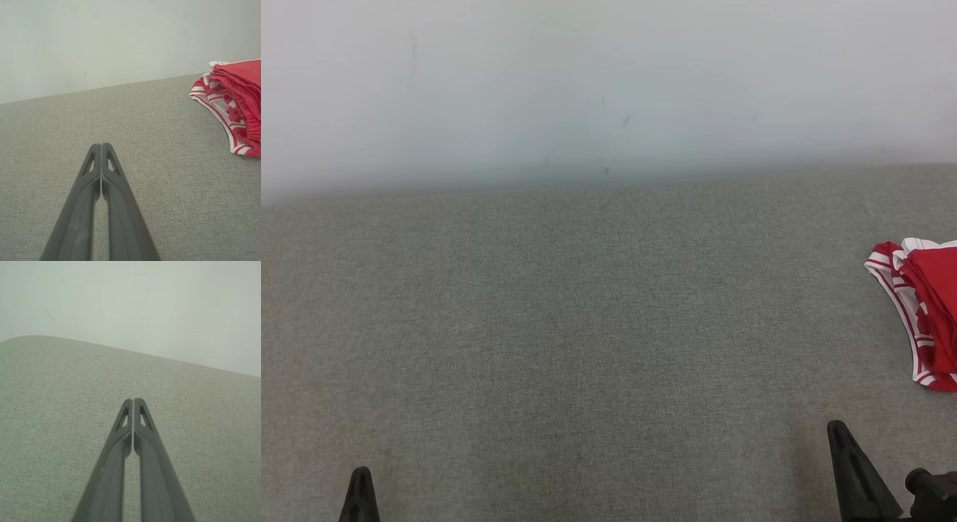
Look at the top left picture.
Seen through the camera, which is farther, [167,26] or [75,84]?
[75,84]

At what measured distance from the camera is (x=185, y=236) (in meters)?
0.156

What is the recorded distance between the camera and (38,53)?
0.560 metres

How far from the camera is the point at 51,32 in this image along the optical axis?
0.534m

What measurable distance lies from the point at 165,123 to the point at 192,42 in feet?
1.381

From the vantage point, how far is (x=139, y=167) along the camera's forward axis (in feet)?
0.707

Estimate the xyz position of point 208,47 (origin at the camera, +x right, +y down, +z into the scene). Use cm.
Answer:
(23.9, -25.6, 59.7)

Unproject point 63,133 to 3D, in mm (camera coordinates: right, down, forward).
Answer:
(-110, 5, 281)

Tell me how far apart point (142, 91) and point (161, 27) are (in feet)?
0.908

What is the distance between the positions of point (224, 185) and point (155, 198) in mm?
74

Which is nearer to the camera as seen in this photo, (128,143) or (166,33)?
(128,143)

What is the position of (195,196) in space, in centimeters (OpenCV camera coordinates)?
(6.6, 6.8, 18.5)

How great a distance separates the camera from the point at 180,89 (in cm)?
38.8

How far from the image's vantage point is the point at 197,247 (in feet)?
0.489

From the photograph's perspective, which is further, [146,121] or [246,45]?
[246,45]

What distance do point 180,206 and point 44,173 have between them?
16.7cm

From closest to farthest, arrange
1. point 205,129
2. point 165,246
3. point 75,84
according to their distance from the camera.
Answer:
point 165,246 < point 205,129 < point 75,84

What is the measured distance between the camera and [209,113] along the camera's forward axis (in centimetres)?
29.5

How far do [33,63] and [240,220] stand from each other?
66.6 centimetres

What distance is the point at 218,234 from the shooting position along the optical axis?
15.6 cm

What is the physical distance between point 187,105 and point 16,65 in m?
0.575

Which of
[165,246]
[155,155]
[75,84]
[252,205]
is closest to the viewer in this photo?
[165,246]

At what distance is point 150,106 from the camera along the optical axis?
0.327m
